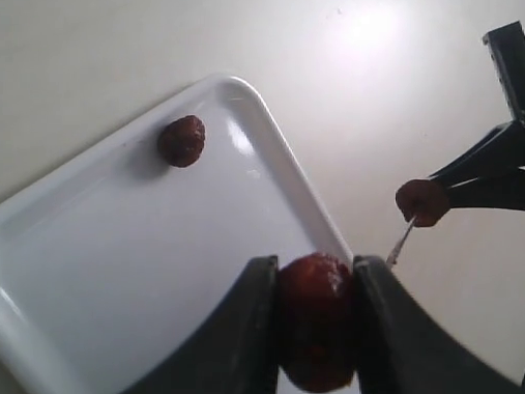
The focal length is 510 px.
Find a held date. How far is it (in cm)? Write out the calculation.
Location: (314, 327)
Opposite edges: (311, 254), (316, 393)
Size in the image = sqrt((316 - 311)**2 + (393 - 254)**2) = 139 px
Real size ~ 2.9 cm
Distance from the camera = focal length * real size / size in the image = 510 * 2.9 / 139 = 10.6 cm
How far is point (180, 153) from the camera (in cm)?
27.2
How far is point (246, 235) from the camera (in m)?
0.31
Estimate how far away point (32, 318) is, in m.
0.22
